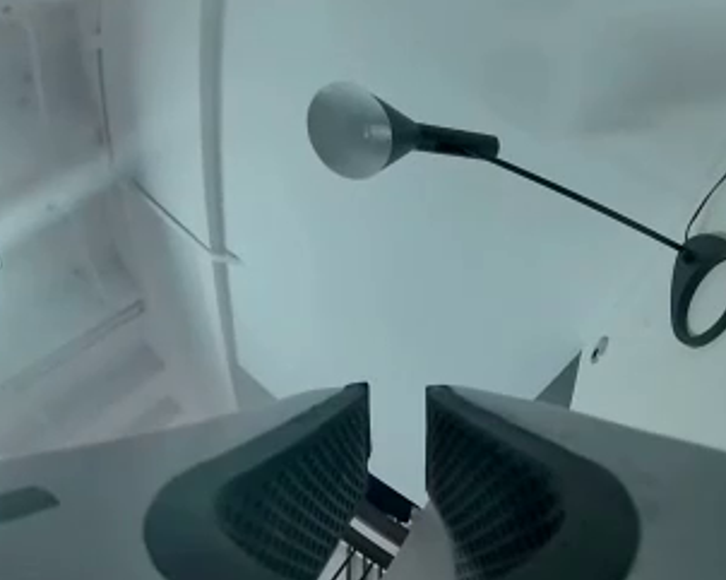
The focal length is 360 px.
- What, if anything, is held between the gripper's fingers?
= Nothing
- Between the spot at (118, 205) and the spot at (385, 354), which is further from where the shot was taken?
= spot at (118, 205)
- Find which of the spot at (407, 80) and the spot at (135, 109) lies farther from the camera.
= spot at (135, 109)
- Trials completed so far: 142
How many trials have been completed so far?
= A total of 142 trials have been completed so far.
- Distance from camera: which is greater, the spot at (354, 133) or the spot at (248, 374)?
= spot at (248, 374)
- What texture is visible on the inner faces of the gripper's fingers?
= A ridged, grid-like texture
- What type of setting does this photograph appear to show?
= The photograph appears to show an indoor space with pale, plain surfaces.
